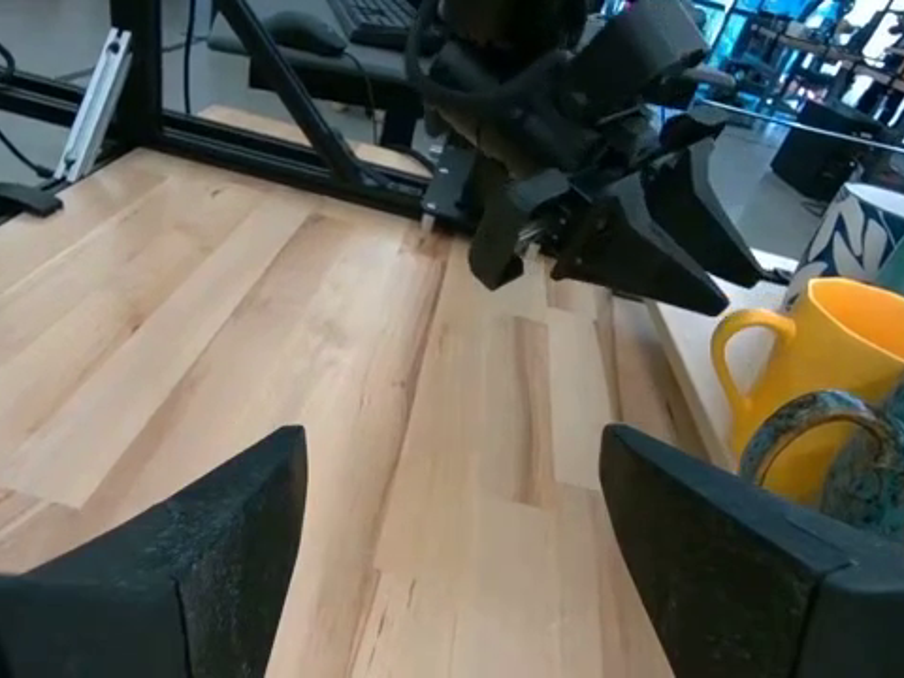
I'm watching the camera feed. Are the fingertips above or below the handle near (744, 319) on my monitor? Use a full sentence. The fingertips appear below the handle near (744, 319) in the image.
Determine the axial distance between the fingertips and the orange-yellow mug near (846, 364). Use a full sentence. The remaining forward travel before the fingers are even with the orange-yellow mug near (846, 364) is 17.0 cm.
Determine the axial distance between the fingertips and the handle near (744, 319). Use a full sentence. The remaining forward travel before the fingers are even with the handle near (744, 319) is 20.1 cm.
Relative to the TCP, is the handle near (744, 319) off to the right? yes
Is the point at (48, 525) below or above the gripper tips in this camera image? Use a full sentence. In the camera image, the point at (48, 525) is below the gripper tips.
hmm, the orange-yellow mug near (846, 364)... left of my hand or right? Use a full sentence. Relative to the gripper, the orange-yellow mug near (846, 364) is on the right.
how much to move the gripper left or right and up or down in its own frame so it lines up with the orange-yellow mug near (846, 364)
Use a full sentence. The in-plane displacement from the gripper axis to the orange-yellow mug near (846, 364) amounts to 19.8 cm to the right and 5.4 cm down.
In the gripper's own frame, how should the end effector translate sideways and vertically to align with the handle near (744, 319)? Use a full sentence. In gripper coordinates, pointing the fingers straight at the handle near (744, 319) calls for a shift of 16.3 cm to the right and 4.2 cm down.
